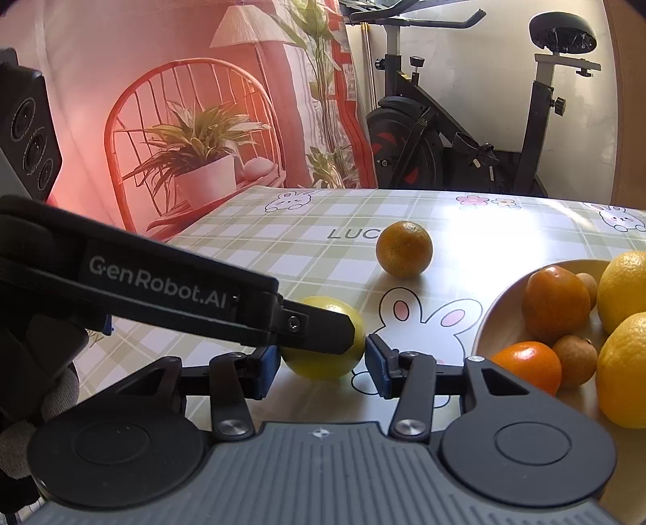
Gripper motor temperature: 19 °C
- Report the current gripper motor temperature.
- 19 °C
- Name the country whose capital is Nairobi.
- Nairobi is the capital of Kenya.
- need distance the lone orange at pixel (404, 249) to the cream bowl at pixel (485, 323)
(Unit: inches)
- 3.4 inches
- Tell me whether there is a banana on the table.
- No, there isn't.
- Tell me how far into the scene the lone orange at pixel (404, 249) sits, measured from the camera. (Unit: inches)
- 8.3 inches
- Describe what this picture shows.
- A black robot gripper holds a yellow-green round fruit over a checkered tablecloth, with a small orange fruit and a bowl of fruit nearby and an exercise bike in the background.
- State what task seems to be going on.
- Picking up fruit, perhaps to put in the bowl
